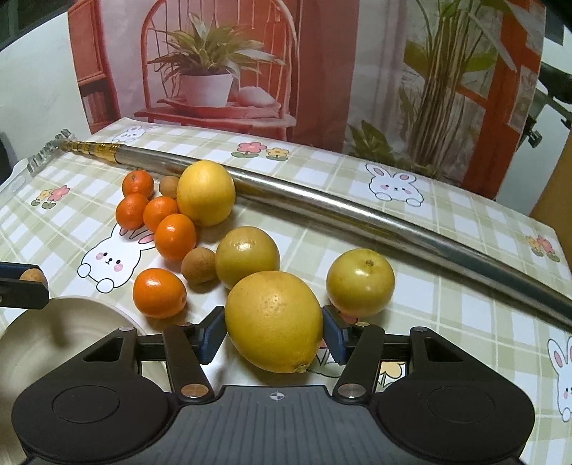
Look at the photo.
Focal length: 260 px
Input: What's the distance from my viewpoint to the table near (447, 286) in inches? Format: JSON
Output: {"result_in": 8.2}
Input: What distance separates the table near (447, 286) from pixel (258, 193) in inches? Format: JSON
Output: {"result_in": 8.2}
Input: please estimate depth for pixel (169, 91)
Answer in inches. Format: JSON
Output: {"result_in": 23.3}
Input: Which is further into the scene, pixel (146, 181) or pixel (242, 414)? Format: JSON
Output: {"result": "pixel (146, 181)"}
